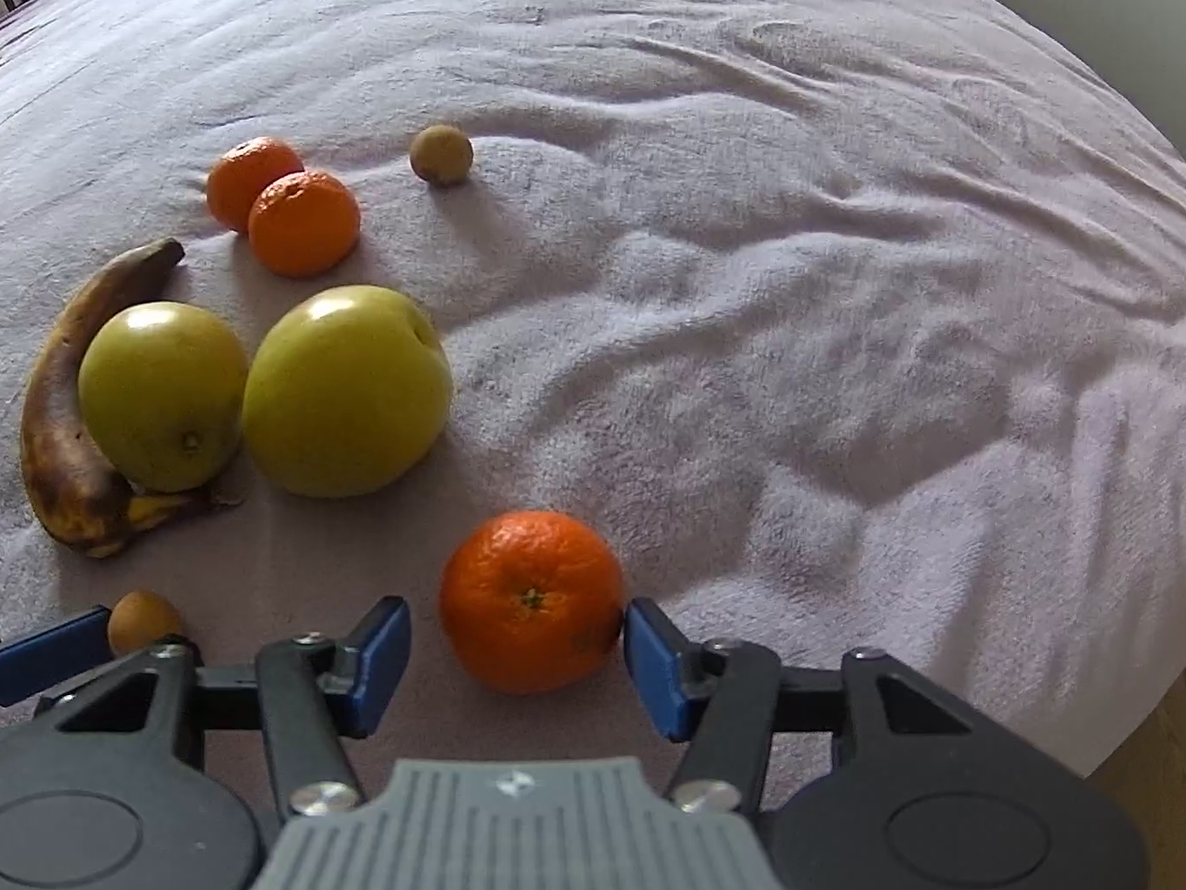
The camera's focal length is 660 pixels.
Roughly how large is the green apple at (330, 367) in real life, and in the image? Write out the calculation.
True size ≈ 5.7 cm
Edges: (299, 305), (388, 482)
Size in the image = √((388 - 299)² + (482 - 305)²) = 198 px
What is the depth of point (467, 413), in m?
0.209
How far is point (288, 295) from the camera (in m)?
0.246
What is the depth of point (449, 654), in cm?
17.5
